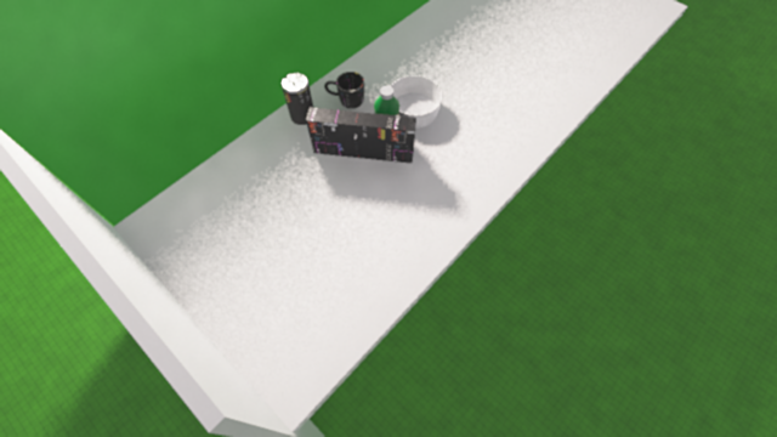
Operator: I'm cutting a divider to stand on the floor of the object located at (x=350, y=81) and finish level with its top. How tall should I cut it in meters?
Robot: 0.06 m
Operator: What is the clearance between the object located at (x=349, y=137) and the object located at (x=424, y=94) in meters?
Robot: 0.07 m
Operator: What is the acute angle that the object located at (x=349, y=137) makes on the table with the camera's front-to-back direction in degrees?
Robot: 83 deg
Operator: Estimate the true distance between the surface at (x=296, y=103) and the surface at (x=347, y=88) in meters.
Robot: 0.18 m
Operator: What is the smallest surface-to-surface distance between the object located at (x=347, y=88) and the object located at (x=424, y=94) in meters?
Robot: 0.07 m
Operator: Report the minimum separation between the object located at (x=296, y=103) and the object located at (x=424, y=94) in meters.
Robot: 0.19 m
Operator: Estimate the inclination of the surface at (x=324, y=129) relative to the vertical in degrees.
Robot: 1 deg
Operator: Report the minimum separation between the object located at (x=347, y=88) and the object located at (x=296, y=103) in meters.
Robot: 0.06 m
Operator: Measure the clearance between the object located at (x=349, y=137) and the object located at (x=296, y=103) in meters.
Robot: 0.06 m
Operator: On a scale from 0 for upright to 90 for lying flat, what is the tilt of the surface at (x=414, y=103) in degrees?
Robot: 90 deg
